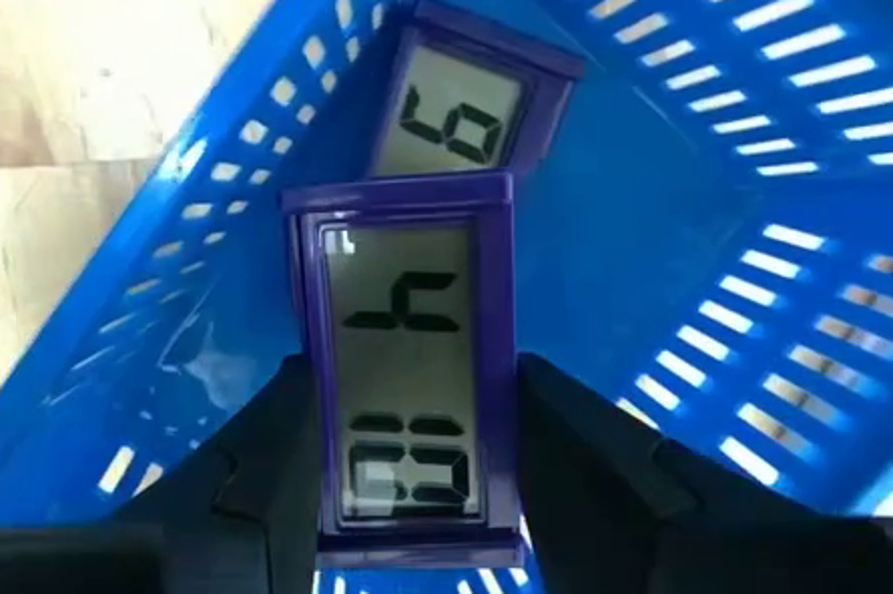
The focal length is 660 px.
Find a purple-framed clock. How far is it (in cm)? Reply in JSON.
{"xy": [404, 239], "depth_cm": 10.1}
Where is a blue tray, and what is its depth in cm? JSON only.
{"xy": [765, 205], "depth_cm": 15.5}
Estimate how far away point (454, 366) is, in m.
0.102
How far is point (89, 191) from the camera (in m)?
0.145
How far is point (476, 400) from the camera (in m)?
0.102
